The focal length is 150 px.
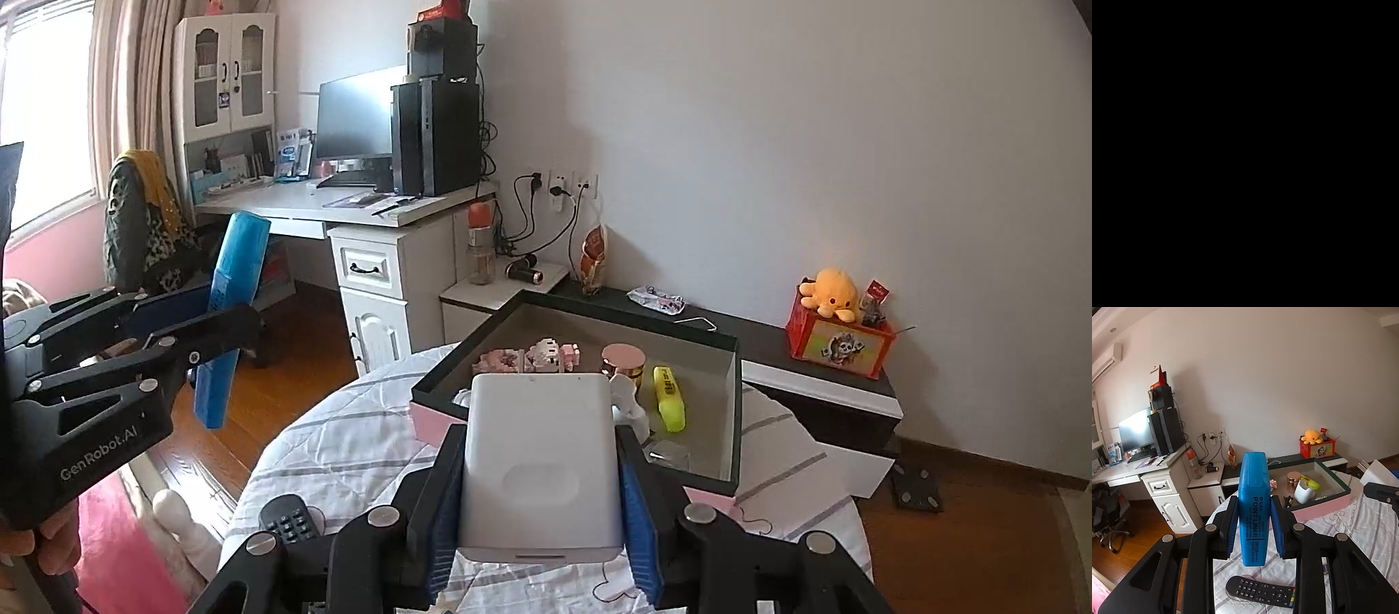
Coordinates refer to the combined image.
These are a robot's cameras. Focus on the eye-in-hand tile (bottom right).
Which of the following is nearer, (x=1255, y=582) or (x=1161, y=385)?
(x=1255, y=582)

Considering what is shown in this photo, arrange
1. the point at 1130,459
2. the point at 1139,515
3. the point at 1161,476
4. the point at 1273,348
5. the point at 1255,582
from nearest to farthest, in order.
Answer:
the point at 1255,582, the point at 1161,476, the point at 1273,348, the point at 1130,459, the point at 1139,515

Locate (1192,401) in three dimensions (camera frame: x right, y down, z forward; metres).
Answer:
(-0.504, -0.561, 1.243)

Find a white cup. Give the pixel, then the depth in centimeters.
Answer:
(1303, 494), 35.7 centimeters

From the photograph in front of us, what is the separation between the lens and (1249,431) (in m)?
1.371

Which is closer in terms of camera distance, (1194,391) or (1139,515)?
(1194,391)

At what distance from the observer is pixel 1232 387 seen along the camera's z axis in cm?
121.4

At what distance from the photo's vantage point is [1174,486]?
37.84 inches

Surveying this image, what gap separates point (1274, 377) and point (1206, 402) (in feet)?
2.251

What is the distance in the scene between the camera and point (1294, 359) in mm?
1110

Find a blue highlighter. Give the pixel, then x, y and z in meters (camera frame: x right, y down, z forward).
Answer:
(1254, 496), at (0.006, 0.026, 0.102)

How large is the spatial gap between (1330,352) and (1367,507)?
5.360 feet

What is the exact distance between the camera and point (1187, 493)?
1128mm

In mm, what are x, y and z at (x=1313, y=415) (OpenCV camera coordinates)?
(696, -464, 1321)

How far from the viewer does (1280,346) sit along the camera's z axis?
1.063 meters

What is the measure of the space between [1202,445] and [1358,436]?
72.98 inches

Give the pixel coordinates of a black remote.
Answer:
(1261, 592)

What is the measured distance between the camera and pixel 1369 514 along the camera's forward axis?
25.7 centimetres

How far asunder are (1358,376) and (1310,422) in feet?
3.168

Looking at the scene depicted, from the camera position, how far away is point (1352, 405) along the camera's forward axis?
126.7 cm
